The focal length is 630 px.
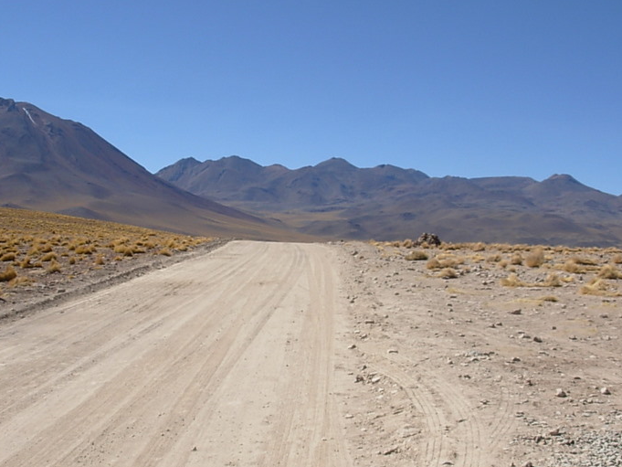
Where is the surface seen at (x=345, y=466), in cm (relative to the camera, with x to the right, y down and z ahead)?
(31, 212, 572)

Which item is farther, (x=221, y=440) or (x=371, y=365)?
(x=371, y=365)

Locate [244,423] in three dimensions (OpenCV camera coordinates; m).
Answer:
(-0.72, 2.06, 6.81)

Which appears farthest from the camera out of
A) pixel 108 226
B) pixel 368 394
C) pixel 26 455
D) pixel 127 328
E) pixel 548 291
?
pixel 108 226

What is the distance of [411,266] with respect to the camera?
24.5m

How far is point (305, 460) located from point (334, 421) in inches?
41.3

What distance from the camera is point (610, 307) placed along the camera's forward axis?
13.6m

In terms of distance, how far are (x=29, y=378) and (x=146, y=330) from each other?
3340 mm

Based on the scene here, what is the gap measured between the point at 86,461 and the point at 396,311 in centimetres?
889

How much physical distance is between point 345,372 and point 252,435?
2650 mm

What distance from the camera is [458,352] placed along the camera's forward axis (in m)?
9.65

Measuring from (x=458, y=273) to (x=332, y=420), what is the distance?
15175mm

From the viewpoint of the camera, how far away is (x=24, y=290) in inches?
660

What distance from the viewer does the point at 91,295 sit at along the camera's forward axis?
52.8ft

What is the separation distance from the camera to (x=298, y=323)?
12.4 meters

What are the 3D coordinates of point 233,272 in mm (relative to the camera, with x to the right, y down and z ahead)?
(-2684, 1361, 21684)

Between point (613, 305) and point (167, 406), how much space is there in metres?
10.5

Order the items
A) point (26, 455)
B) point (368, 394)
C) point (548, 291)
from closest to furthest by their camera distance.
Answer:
point (26, 455), point (368, 394), point (548, 291)

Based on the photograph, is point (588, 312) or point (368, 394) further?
point (588, 312)

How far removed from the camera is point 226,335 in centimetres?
1123

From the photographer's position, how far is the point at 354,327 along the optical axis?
39.5 ft

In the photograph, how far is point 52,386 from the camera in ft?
26.5

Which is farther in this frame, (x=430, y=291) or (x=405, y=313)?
(x=430, y=291)
